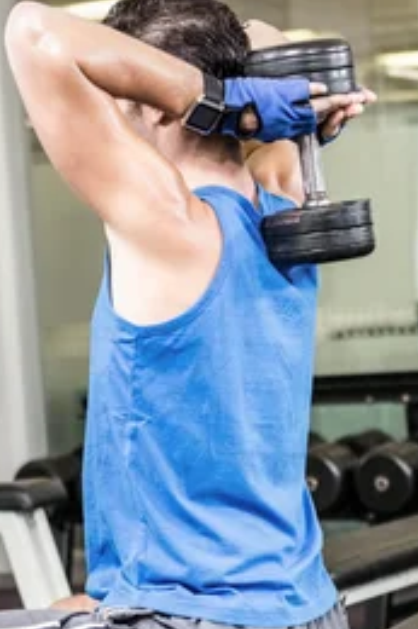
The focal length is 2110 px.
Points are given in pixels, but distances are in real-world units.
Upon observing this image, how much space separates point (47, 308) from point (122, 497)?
521cm

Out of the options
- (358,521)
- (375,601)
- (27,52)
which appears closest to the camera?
(27,52)

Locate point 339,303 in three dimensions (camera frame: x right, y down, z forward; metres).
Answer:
(0.44, -0.04, 7.15)

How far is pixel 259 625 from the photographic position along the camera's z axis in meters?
2.44

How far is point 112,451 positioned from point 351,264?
15.3 feet

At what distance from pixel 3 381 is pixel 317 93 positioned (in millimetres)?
5234

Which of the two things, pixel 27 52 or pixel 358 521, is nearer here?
pixel 27 52

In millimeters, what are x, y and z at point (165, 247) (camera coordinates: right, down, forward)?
(-49, -75, 2394)

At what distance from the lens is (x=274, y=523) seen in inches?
97.5

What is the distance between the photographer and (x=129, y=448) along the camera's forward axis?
2.45 m

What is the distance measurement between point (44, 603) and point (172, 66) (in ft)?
7.57

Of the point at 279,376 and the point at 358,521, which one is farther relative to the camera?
the point at 358,521

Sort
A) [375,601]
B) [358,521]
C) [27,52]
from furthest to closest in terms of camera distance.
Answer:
1. [358,521]
2. [375,601]
3. [27,52]

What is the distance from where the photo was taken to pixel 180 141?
253 centimetres

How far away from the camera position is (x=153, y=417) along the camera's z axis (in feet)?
7.98

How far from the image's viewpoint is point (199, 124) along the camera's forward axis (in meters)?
2.43

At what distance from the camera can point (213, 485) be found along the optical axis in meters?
2.44

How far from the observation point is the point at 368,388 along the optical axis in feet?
20.6

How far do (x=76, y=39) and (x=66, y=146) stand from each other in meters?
0.12

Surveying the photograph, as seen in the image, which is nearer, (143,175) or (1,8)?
(143,175)

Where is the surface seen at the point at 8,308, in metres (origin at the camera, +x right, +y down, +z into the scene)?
(-0.72, -0.02, 7.58)

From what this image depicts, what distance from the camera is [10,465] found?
7.59m

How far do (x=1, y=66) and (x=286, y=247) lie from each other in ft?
17.1
